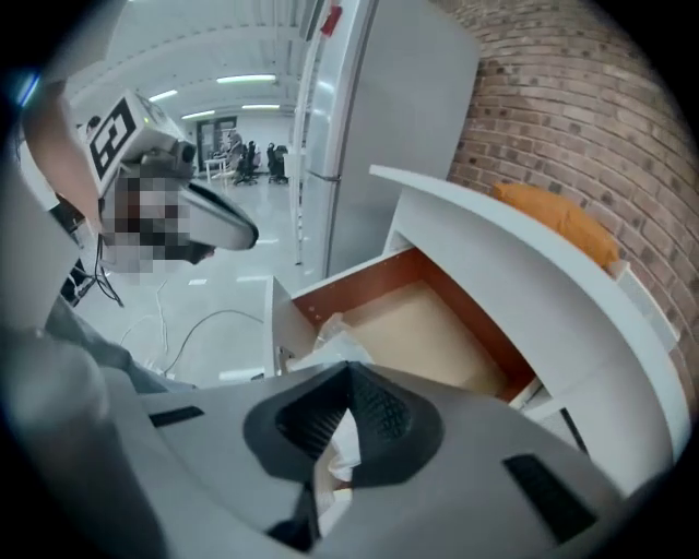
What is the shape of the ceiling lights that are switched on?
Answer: The ceiling lights are long and narrow, like thin bars.
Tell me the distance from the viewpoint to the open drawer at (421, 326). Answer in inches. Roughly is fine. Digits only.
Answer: 12
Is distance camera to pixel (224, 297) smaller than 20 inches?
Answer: No.
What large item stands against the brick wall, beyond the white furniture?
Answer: A grey refrigerator
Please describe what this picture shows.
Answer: A wide-angle view from a gripper shows an open drawer in a white piece of furniture, with a brick-patterned wall, a tall grey appliance and a bright office-like room beyond.
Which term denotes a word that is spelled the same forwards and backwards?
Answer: A palindrome
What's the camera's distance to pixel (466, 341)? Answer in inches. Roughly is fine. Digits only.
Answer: 10
